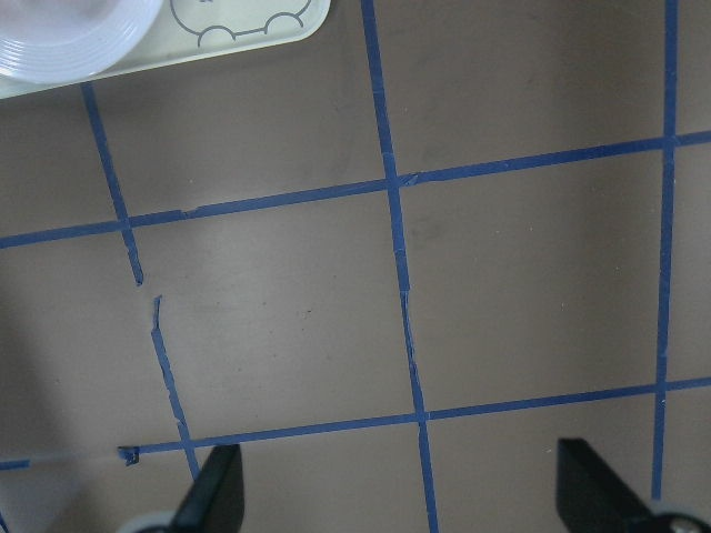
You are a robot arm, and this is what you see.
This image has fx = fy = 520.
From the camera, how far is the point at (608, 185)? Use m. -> 0.450 metres.
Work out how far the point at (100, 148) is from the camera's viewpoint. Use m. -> 0.450 metres.
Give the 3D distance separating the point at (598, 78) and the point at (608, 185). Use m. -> 0.091 metres.
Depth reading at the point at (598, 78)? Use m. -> 0.423 metres.
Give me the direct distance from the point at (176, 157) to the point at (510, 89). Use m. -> 0.290 metres.
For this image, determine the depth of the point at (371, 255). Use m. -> 0.475 metres.
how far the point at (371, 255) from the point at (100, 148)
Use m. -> 0.256 metres.
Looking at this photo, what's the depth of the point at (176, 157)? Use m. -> 0.450 metres.
